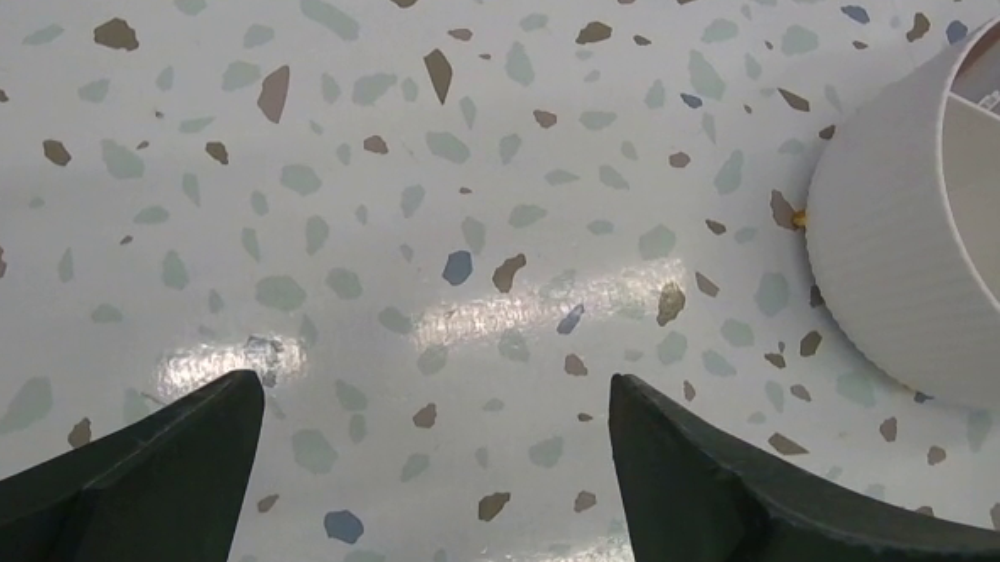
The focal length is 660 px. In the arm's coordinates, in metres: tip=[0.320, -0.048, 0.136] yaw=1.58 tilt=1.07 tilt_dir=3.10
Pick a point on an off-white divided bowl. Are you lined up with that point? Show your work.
Off-white divided bowl: pixel (904, 195)
Spot straight below the gripper: (417, 407)
Offset right in the picture ≈ 0.164 m
Offset up in the picture ≈ 0.068 m
Picture right, in the arm's axes = (cos(yaw), sin(yaw)) = (cos(1.58), sin(1.58)) = (-0.009, 1.000)
Picture up, in the arm's axes = (-sin(yaw), cos(yaw)) = (-1.000, -0.009)
Move = offset right * picture right + offset up * picture up = 0.164 * (-0.009, 1.000) + 0.068 * (-1.000, -0.009) = (-0.069, 0.163) m
Target = tip + move = (0.320, -0.048) + (-0.069, 0.163) = (0.251, 0.115) m
Length of the move = sqrt((-0.069)^2 + 0.163^2) = 0.177 m
Lined up (within 0.02 m)? 0.177 >= 0.02, so no
